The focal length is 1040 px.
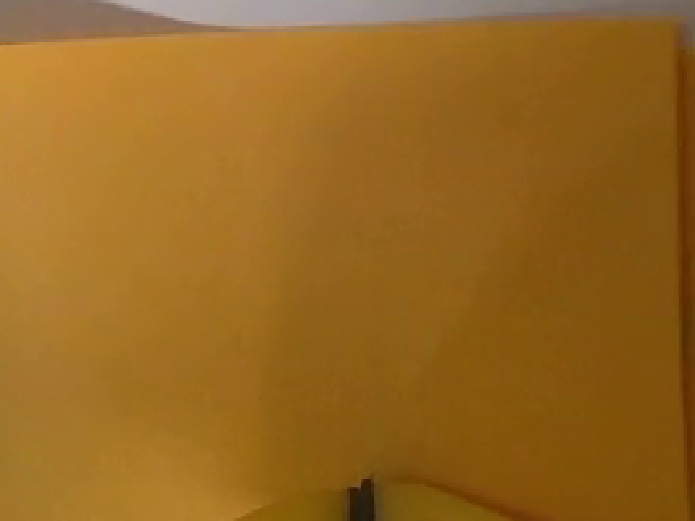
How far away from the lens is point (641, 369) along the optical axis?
7.5 cm

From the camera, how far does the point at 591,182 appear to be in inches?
2.86

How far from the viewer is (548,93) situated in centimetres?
7.3

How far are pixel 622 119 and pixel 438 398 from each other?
3.0cm

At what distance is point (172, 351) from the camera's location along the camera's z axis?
4.24 inches

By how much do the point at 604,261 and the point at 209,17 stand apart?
4.3 cm

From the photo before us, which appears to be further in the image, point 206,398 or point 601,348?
point 206,398

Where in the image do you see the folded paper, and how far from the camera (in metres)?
[304,280], 0.093 metres

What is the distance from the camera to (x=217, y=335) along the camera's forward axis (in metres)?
0.10

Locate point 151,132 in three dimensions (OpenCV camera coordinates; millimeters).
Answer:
(-19, -12, 100)

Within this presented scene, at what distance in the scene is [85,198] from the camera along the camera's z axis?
4.31 inches

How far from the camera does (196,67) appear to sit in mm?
93

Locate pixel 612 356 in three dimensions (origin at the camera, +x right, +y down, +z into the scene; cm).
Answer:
(1.9, 0.7, 7.6)

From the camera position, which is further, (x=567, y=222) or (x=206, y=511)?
(x=206, y=511)

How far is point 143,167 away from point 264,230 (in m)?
0.02

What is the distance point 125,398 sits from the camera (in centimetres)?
11.6

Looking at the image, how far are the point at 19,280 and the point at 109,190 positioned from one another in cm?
2.3
